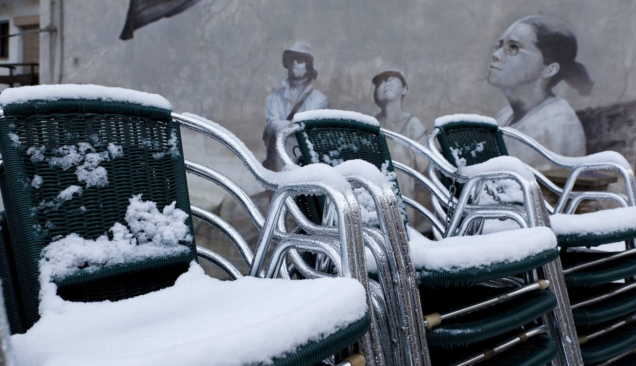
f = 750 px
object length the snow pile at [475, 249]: 1.6ft
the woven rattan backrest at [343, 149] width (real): 1.2ft
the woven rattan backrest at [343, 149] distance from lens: 8.5ft
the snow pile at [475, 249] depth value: 6.3ft
